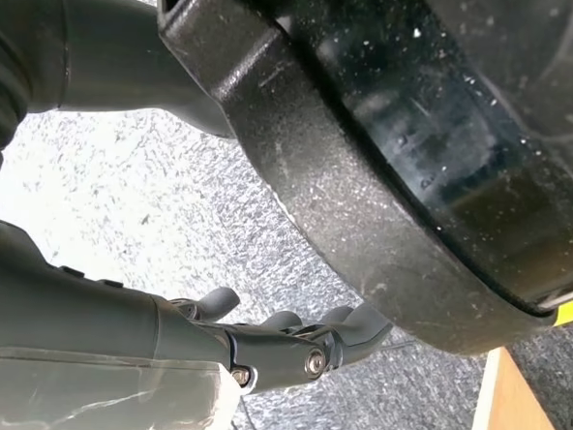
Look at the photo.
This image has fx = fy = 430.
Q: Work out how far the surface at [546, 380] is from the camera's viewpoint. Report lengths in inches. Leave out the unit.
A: 26.1
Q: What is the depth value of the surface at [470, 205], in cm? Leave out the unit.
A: 6.3
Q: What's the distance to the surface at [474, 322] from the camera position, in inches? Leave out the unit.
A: 2.9
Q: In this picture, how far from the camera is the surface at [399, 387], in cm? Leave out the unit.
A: 76.4
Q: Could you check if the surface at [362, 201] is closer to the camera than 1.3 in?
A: no
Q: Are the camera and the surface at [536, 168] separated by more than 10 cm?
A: no
